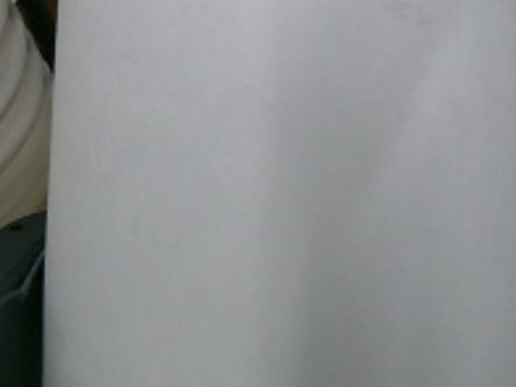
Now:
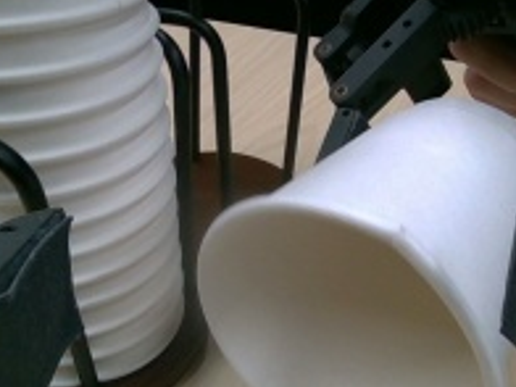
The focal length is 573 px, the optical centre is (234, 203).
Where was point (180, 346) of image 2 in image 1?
hidden
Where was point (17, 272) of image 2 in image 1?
on the gripper
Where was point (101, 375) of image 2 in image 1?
out of view
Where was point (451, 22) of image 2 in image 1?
out of view
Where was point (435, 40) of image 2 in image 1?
out of view
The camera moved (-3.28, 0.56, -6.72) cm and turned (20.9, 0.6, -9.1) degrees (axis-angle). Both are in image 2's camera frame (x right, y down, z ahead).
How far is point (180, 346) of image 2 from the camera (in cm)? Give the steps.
Match in image 1: hidden, so can't triangulate
Depth ≈ 23.8 cm
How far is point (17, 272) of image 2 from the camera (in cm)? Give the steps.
Match in image 1: it moves with the camera, so can't triangulate
Depth ≈ 7.6 cm
